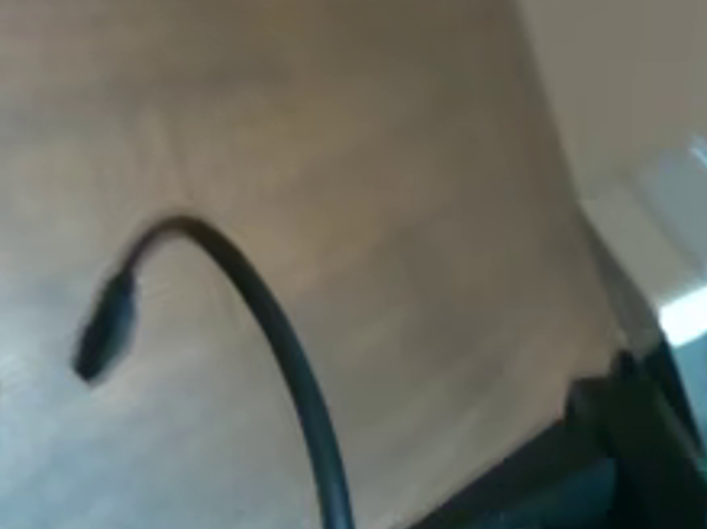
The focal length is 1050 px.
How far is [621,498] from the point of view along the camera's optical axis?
0.215m

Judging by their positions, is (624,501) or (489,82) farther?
(489,82)

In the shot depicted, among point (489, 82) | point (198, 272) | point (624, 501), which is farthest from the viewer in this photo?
point (489, 82)

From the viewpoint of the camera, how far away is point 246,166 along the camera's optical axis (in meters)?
0.476

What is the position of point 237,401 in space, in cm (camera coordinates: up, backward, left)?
(-5.7, -42.9, 4.8)

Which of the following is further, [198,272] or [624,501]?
[198,272]

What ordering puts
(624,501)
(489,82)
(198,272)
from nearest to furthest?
(624,501)
(198,272)
(489,82)

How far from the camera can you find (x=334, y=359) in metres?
0.500

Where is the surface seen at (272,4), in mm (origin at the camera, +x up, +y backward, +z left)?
(126, -525, 40)

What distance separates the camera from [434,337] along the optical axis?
0.594 m

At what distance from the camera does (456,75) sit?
703 mm

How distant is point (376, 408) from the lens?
0.521 m

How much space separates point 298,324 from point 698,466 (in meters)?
0.286

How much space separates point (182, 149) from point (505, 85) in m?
0.389

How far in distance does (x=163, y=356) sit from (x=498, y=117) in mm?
414

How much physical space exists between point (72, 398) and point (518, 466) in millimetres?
187

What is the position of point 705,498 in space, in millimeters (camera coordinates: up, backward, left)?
(-46, -203, -68)

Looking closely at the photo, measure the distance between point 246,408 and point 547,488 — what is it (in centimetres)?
23.7

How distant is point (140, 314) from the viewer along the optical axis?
392 millimetres

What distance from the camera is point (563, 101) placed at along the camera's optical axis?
2.760 feet

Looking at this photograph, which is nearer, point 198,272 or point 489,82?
point 198,272

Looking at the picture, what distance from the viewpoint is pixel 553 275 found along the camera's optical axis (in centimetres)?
77.5

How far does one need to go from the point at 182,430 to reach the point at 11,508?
8.8 cm
